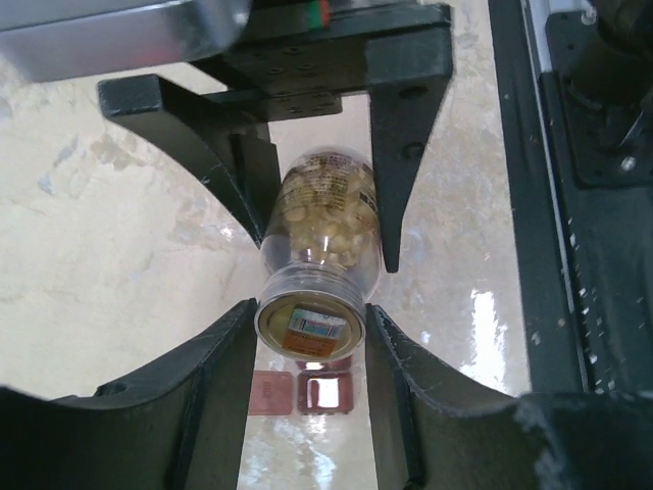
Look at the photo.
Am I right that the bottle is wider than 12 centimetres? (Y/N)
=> N
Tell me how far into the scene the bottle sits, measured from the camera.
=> 14.6 centimetres
